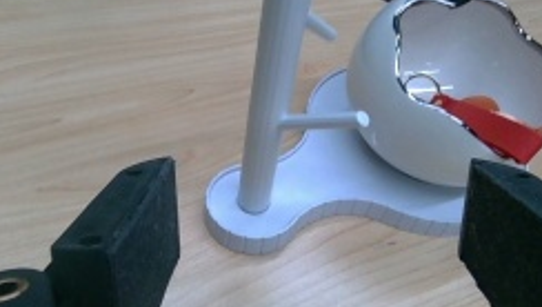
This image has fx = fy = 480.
distance camera to the pole located at (283, 54): 0.21 metres.
the red strap located at (500, 130)/pixel (318, 5) closer to camera: The red strap located at (500, 130).
estimated depth of pixel (320, 281): 0.28 metres.
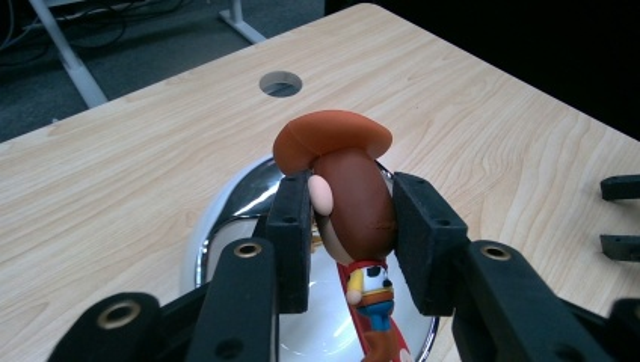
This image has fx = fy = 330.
distance camera to the shiny metal bowl located at (243, 198): 0.14 metres.
pixel (50, 29)/pixel (136, 193) closer to camera: Pixel (136, 193).
estimated depth of pixel (196, 42): 1.56 metres.
